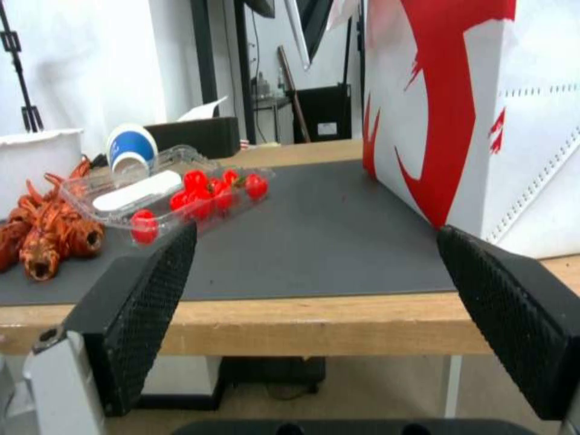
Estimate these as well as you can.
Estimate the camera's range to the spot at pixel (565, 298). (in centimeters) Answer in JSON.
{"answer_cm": 7.5}
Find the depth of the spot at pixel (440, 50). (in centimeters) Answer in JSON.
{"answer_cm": 23.7}
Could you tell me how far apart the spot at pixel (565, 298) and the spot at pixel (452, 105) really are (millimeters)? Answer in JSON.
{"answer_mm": 189}
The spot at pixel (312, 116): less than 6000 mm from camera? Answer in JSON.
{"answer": true}
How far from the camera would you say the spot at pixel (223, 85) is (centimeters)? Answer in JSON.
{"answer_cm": 113.4}
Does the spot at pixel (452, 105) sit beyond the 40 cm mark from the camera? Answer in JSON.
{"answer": false}
